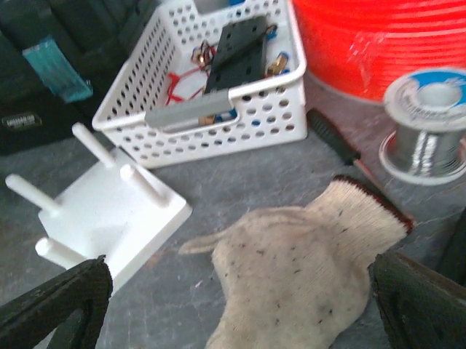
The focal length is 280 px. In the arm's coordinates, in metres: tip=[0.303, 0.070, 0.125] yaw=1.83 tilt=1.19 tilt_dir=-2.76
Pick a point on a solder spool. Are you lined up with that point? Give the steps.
Solder spool: at (424, 153)
Spot straight below the gripper: (281, 329)
Offset right in the picture ≈ 0.117 m
Offset up in the picture ≈ 0.110 m
Picture right, in the arm's axes = (cos(yaw), sin(yaw)) = (cos(1.83), sin(1.83)) = (-0.256, 0.967)
Picture up, in the arm's axes = (-sin(yaw), cos(yaw)) = (-0.967, -0.256)
Move = offset right × picture right + offset up × picture up = 0.117 × (-0.256, 0.967) + 0.110 × (-0.967, -0.256) = (-0.136, 0.085) m
New position = tip + move = (0.303, 0.070) + (-0.136, 0.085) = (0.167, 0.155) m
Distance to move = √((-0.136)² + 0.085²) = 0.160 m
Lined up (within 0.02 m)? 0.160 ≥ 0.02, so no
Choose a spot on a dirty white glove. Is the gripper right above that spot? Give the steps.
Dirty white glove: at (292, 265)
Spot straight below the gripper: (281, 329)
Offset right in the picture ≈ 0.012 m
Offset up in the picture ≈ 0.033 m
Picture right, in the arm's axes = (cos(yaw), sin(yaw)) = (cos(1.83), sin(1.83)) = (-0.256, 0.967)
Picture up, in the arm's axes = (-sin(yaw), cos(yaw)) = (-0.967, -0.256)
Move = offset right × picture right + offset up × picture up = 0.012 × (-0.256, 0.967) + 0.033 × (-0.967, -0.256) = (-0.035, 0.003) m
New position = tip + move = (0.303, 0.070) + (-0.035, 0.003) = (0.268, 0.073) m
Distance to move = √((-0.035)² + 0.003²) = 0.035 m
Lined up (within 0.02 m)? 0.035 ≥ 0.02, so no
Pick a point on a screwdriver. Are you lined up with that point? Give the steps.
Screwdriver: at (321, 123)
Spot straight below the gripper: (281, 329)
Offset right in the picture ≈ 0.055 m
Offset up in the picture ≈ 0.175 m
Picture right, in the arm's axes = (cos(yaw), sin(yaw)) = (cos(1.83), sin(1.83)) = (-0.256, 0.967)
Picture up, in the arm's axes = (-sin(yaw), cos(yaw)) = (-0.967, -0.256)
Move = offset right × picture right + offset up × picture up = 0.055 × (-0.256, 0.967) + 0.175 × (-0.967, -0.256) = (-0.183, 0.008) m
New position = tip + move = (0.303, 0.070) + (-0.183, 0.008) = (0.120, 0.078) m
Distance to move = √((-0.183)² + 0.008²) = 0.183 m
Lined up (within 0.02 m)? 0.183 ≥ 0.02, so no
